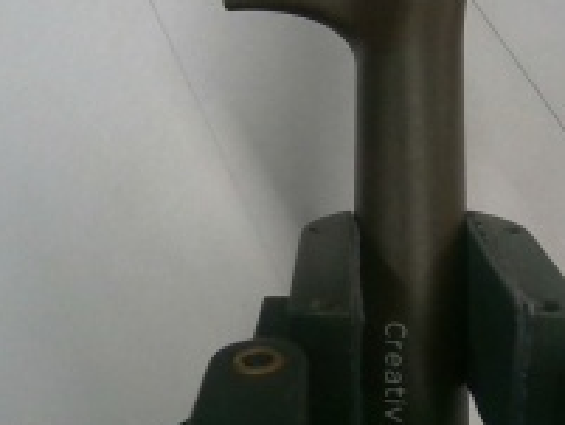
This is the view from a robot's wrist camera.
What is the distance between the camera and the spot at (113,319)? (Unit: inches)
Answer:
7
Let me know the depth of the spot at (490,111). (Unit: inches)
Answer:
7
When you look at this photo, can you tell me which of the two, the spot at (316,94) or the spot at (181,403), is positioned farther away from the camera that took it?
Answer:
spot at (316,94)
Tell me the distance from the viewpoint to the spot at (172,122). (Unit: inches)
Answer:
7
